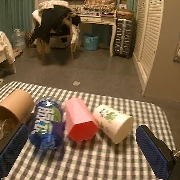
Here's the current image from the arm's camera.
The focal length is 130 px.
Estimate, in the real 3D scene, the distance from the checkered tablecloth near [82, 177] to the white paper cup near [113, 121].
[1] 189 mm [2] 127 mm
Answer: [2] 127 mm
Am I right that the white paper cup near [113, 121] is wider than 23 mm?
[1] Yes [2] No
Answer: [1] Yes
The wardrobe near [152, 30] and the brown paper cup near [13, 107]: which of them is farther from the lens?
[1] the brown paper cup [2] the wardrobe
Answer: [2] the wardrobe
